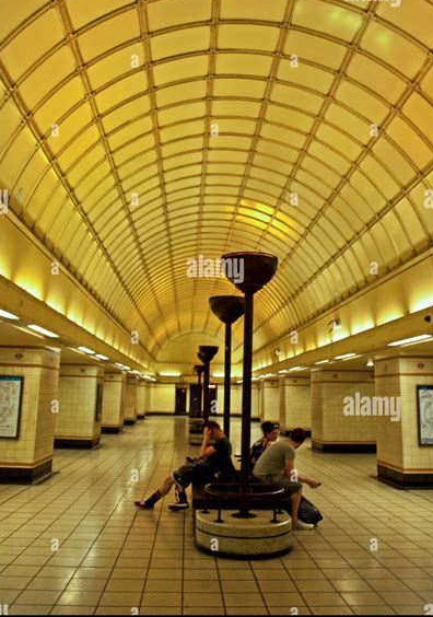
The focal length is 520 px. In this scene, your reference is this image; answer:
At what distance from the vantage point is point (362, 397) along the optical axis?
21046mm

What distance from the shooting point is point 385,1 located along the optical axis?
816cm

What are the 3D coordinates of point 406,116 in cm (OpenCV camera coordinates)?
(372, -377, 1009)

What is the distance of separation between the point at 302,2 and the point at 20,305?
699cm

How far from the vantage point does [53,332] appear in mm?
10957

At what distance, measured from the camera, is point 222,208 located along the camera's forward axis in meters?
19.1

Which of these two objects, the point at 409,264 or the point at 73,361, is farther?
the point at 73,361

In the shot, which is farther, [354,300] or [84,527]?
[354,300]

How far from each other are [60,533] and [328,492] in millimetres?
6550

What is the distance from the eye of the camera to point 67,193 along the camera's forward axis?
11517 mm

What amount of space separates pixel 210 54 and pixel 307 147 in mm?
4210

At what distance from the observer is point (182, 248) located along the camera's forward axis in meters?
24.0

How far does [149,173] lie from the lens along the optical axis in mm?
14502

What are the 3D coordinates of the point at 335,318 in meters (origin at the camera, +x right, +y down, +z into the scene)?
(4.05, 0.35, 17.73)

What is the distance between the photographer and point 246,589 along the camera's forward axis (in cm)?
580

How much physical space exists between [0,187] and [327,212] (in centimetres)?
1006

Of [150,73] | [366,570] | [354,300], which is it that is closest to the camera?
[366,570]

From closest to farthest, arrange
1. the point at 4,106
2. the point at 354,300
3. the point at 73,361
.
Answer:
1. the point at 4,106
2. the point at 354,300
3. the point at 73,361

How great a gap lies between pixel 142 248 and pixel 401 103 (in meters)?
12.7

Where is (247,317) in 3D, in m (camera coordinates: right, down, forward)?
(0.49, 0.14, 8.16)

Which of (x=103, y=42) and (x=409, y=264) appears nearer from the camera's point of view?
(x=103, y=42)

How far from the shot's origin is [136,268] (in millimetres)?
22374

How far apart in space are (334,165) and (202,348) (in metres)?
8.75
